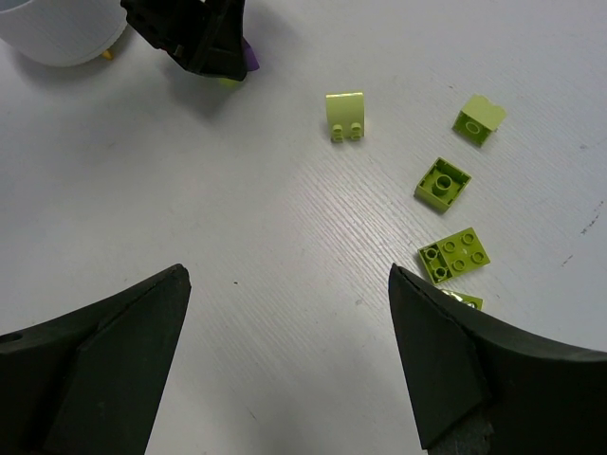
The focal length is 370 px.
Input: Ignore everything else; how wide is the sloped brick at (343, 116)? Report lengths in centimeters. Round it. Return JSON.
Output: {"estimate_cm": 3}
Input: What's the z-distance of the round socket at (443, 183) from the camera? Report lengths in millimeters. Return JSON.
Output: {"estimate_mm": 317}
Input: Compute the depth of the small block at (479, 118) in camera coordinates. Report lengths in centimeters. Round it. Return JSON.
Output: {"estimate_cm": 30}
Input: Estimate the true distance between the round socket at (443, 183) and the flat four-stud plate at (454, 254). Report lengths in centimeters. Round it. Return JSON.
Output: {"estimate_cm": 6}
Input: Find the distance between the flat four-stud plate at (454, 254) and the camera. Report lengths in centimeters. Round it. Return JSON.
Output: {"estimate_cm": 30}
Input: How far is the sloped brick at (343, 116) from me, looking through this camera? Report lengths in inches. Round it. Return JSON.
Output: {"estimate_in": 12}
